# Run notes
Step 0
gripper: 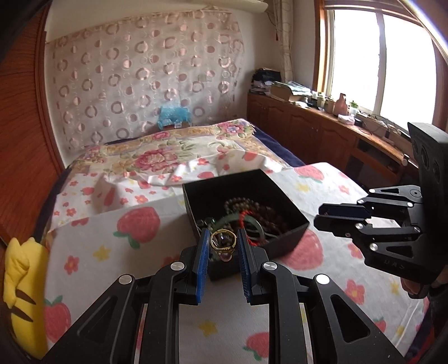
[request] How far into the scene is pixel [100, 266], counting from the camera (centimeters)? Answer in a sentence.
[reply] From where the picture was taken, pixel [100, 266] is about 18.1 centimetres away.
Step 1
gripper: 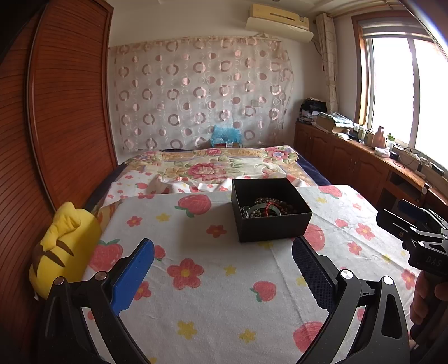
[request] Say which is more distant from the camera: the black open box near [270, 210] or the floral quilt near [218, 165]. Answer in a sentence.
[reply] Out of the black open box near [270, 210] and the floral quilt near [218, 165], the one further from the camera is the floral quilt.
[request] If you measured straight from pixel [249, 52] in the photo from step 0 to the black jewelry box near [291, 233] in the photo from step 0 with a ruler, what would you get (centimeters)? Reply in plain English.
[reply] Straight-line distance, pixel [249, 52] in the photo from step 0 to the black jewelry box near [291, 233] in the photo from step 0: 232.8 centimetres.
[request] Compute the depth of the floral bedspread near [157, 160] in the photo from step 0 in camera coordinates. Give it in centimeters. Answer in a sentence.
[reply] Along the camera's viewing axis, the floral bedspread near [157, 160] in the photo from step 0 is 96.9 centimetres out.
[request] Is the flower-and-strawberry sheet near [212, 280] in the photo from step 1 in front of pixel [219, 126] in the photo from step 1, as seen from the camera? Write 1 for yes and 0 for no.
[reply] 1
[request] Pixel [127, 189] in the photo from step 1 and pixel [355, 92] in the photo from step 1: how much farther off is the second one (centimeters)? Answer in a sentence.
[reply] From the viewpoint, pixel [355, 92] in the photo from step 1 is farther than pixel [127, 189] in the photo from step 1 by approximately 45.8 centimetres.
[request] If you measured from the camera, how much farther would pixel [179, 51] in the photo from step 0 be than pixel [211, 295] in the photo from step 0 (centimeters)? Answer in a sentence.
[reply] Compared with pixel [211, 295] in the photo from step 0, pixel [179, 51] in the photo from step 0 is farther from the lens by 120.6 centimetres.
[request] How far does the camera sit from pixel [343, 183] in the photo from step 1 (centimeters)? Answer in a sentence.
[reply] Measured from the camera, pixel [343, 183] in the photo from step 1 is 137.4 centimetres away.
